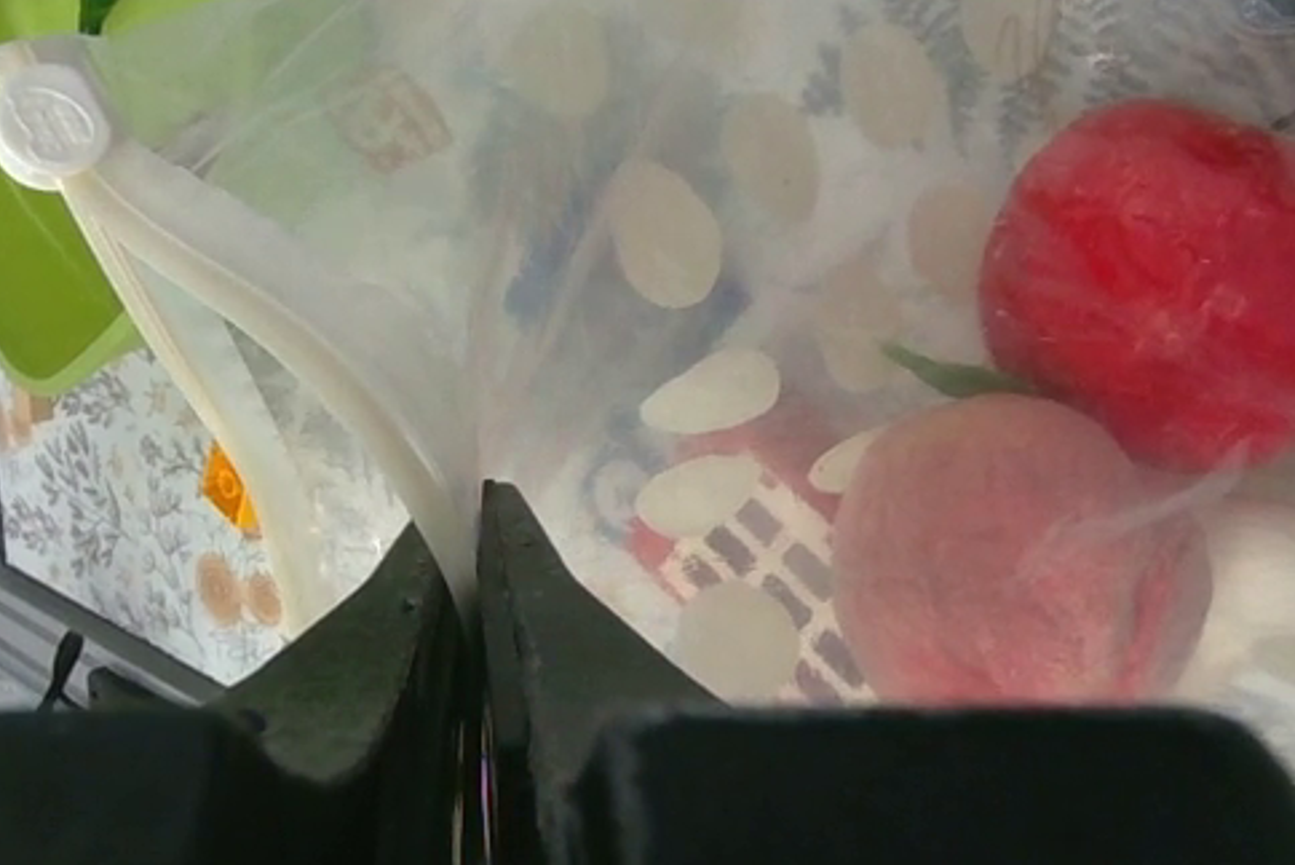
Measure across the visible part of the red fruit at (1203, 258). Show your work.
Real size ≈ 6.9 cm
Endpoints: (1097, 418), (1284, 137)
Size in pixels = sqrt((1284 - 1097)^2 + (418 - 137)^2) = 338 px
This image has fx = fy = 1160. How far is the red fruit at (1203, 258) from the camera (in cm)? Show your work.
Distance = focal length * real size / size in pixels = 1160 * 6.9 / 338 = 23.7 cm
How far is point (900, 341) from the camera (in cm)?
28.7
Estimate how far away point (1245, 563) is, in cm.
25.3
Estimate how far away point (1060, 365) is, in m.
0.252
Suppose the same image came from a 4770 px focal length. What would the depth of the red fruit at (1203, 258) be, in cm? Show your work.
Distance = focal length * real size / size in pixels = 4770 * 6.9 / 338 = 97.4 cm
